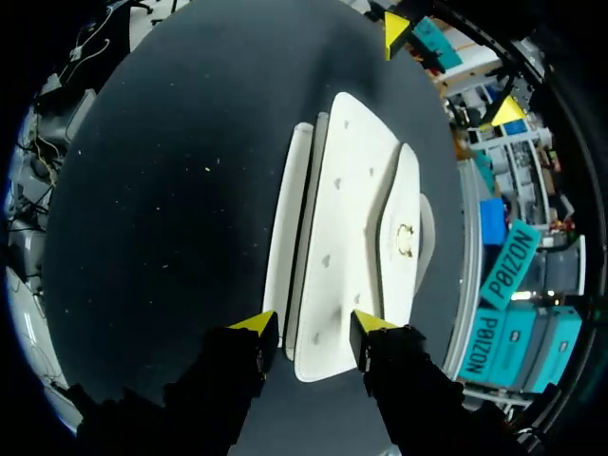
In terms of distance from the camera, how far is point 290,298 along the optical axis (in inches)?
6.20

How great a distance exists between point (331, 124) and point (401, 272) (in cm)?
12.1

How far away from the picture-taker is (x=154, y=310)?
0.331 ft

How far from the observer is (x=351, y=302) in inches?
4.85

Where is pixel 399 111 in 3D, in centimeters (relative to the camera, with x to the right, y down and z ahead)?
(14.6, -21.4, 27.5)

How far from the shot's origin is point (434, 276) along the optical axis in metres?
0.303

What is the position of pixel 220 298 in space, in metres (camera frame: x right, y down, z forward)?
(-0.068, 0.045, 0.130)

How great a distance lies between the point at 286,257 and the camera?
0.159m

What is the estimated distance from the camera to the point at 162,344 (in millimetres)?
100

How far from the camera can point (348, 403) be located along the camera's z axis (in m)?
0.191

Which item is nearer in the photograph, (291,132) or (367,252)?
(367,252)

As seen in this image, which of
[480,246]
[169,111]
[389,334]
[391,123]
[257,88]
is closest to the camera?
[389,334]

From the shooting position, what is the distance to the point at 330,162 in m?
0.117

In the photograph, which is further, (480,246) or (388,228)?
(480,246)

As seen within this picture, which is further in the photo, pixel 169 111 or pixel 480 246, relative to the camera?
pixel 480 246

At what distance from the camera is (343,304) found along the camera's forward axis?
11.9cm

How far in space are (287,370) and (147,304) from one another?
0.428ft

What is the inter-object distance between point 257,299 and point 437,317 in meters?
0.353

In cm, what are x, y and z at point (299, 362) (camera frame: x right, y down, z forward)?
(-0.9, 7.6, 10.4)

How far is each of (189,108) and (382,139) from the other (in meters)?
0.164

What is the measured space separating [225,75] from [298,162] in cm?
11.8

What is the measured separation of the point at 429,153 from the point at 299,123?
0.290 metres

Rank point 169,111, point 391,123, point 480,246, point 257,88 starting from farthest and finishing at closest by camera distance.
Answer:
point 480,246
point 391,123
point 257,88
point 169,111
